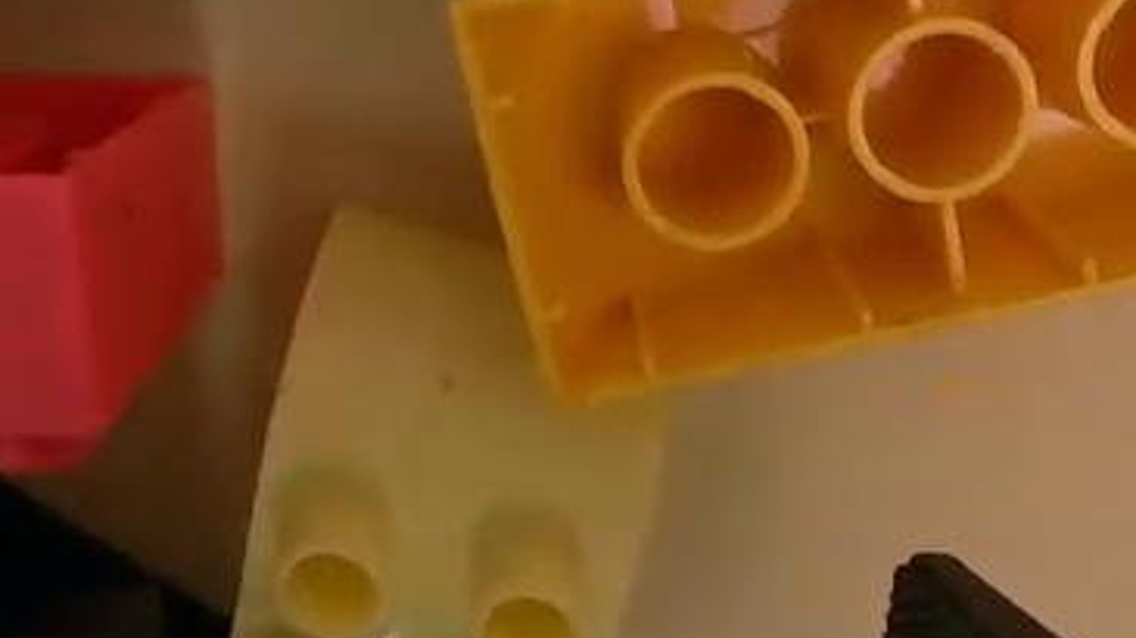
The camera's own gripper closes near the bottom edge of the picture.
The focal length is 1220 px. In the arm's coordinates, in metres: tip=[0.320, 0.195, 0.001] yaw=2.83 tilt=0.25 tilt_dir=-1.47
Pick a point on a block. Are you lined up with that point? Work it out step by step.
Block: pixel (838, 122)
Where the gripper would land: (530, 618)
Gap right in the picture ≈ 0.023 m
Gap up in the picture ≈ 0.040 m
Picture right, in the arm's axes = (cos(yaw), sin(yaw)) = (cos(2.83), sin(2.83)) = (-0.952, 0.307)
Picture up, in the arm's axes = (-sin(yaw), cos(yaw)) = (-0.307, -0.952)
Move = gap right × picture right + gap up × picture up = 0.023 × (-0.952, 0.307) + 0.040 × (-0.307, -0.952) = (-0.034, -0.031) m
New position = tip + move = (0.320, 0.195) + (-0.034, -0.031) = (0.286, 0.164) m
Distance to move = √((-0.034)² + (-0.031)²) = 0.046 m
Lined up (within 0.02 m)? 0.046 ≥ 0.02, so no
